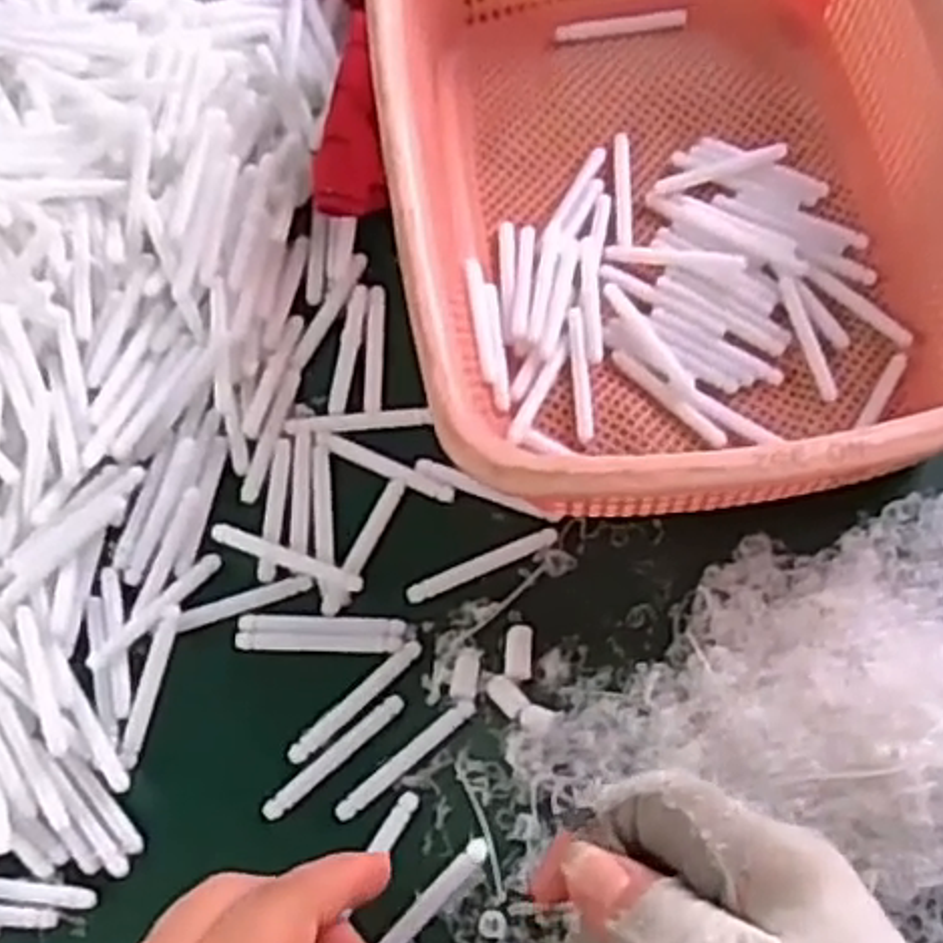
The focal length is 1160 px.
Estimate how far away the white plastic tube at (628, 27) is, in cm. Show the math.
Endpoints: (552, 36), (687, 18)
True size ~ 6.0 cm
Size in the image = sqrt((687 - 552)**2 + (36 - 18)**2) = 136 px
Depth = focal length * true size / size in the image = 1160 * 6.0 / 136 = 51.2 cm
